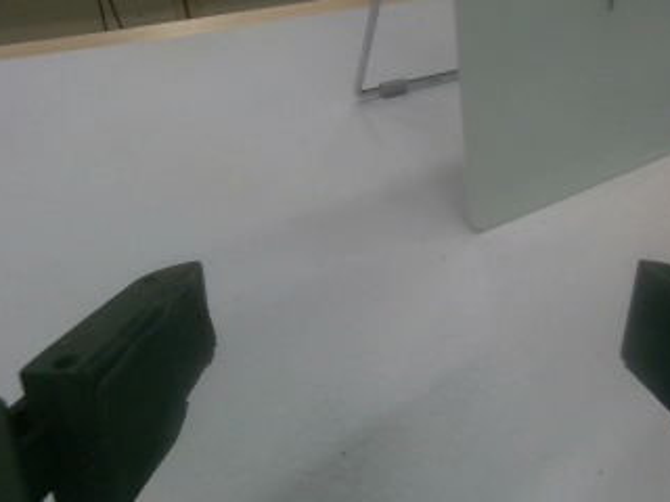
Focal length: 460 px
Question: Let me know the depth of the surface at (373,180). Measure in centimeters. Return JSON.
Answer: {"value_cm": 24.5}

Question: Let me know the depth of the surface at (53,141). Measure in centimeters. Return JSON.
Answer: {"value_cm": 27.5}

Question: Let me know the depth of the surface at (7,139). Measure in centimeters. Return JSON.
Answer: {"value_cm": 27.8}

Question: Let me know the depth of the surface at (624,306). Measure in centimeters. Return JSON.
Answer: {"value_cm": 18.2}

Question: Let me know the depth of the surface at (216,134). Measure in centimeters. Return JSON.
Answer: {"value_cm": 28.0}

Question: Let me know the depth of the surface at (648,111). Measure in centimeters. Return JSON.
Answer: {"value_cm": 24.0}

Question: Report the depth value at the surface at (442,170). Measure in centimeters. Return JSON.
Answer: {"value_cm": 25.1}

